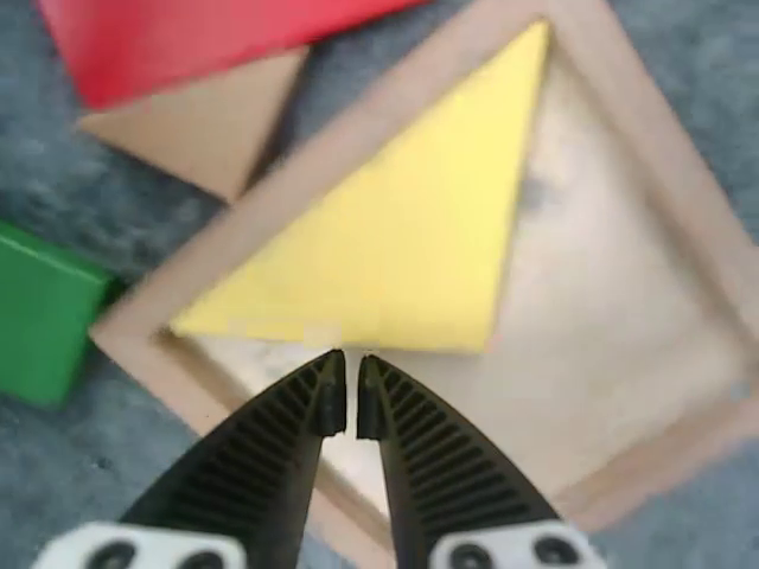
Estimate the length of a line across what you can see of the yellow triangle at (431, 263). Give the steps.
Physical size: about 4.9 cm
Edges: (356, 172), (490, 335)
Size in the image = sqrt((490 - 356)^2 + (335 - 172)^2) = 211 px
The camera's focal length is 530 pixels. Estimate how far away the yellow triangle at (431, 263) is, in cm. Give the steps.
Distance = focal length * physical size / size in the image = 530 * 4.9 / 211 = 12.3 cm
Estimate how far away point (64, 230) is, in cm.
11.9
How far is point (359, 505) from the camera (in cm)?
14.4
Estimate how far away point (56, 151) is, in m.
0.113
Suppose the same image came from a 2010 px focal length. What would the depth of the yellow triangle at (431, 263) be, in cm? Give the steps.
Distance = focal length * physical size / size in the image = 2010 * 4.9 / 211 = 46.7 cm
